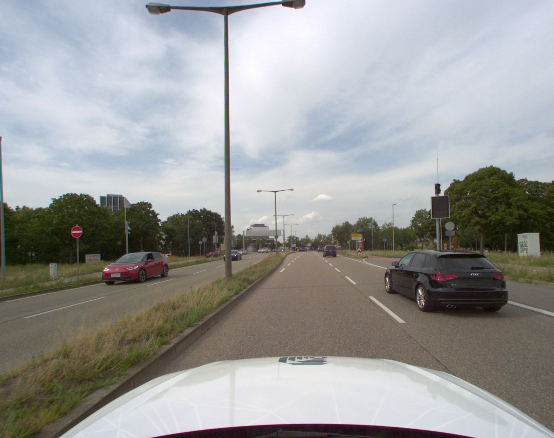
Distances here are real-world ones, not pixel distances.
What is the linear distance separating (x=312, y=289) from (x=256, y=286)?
7.05 feet

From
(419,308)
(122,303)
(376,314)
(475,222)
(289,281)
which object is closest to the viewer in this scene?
(376,314)

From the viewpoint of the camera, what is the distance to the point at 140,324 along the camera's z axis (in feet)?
15.3

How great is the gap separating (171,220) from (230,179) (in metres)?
72.9

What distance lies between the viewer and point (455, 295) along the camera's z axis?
211 inches

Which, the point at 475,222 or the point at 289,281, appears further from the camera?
the point at 475,222

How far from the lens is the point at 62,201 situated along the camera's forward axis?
5255 centimetres

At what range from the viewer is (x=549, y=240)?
3794 cm

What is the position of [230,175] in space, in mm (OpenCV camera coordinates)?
(-1608, -1488, 10741)

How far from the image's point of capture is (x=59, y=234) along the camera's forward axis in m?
53.1

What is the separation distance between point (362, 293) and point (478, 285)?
405 centimetres

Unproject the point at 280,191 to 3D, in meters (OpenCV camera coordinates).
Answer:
(0.61, -4.04, 45.97)

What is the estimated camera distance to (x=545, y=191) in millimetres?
40226

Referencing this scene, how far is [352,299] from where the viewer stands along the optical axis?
26.2 ft

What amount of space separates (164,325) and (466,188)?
4447cm

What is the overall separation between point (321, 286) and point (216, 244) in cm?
6183

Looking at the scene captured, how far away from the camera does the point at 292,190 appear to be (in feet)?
150

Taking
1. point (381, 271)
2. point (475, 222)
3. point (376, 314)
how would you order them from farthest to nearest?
point (475, 222) > point (381, 271) > point (376, 314)

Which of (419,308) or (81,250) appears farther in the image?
(81,250)

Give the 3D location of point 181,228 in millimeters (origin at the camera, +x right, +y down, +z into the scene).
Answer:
(-21710, 2358, 69924)

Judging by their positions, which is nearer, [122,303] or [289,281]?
[122,303]

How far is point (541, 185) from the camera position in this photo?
40.9 meters

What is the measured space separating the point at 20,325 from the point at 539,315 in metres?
11.3
